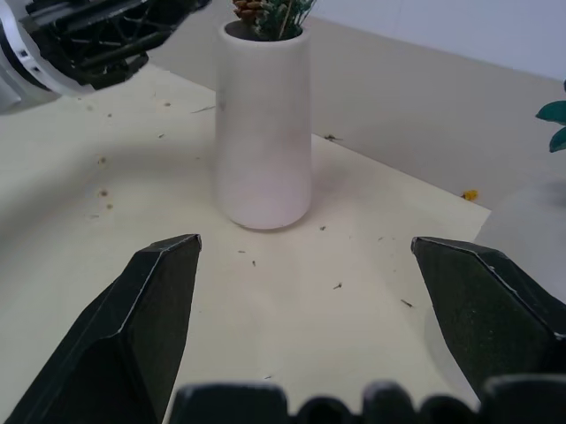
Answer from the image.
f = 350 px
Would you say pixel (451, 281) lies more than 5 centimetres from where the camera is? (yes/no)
Yes
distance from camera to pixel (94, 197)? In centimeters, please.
The distance between the lens and pixel (94, 197) is 31 centimetres.
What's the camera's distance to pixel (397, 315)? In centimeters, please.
Looking through the camera, pixel (397, 315) is about 24 centimetres away.
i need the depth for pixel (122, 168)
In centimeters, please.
The z-distance from the camera to pixel (122, 168) is 34 centimetres.
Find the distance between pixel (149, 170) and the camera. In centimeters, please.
The distance from the camera to pixel (149, 170) is 34 centimetres.
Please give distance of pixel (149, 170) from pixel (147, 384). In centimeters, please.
The real-world distance between pixel (149, 170) and pixel (147, 384) is approximately 30 centimetres.
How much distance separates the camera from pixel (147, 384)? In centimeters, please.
The z-distance from the camera to pixel (147, 384) is 6 centimetres.
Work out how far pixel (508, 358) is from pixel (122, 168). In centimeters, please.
The actual distance between pixel (508, 358) and pixel (122, 168) is close to 34 centimetres.
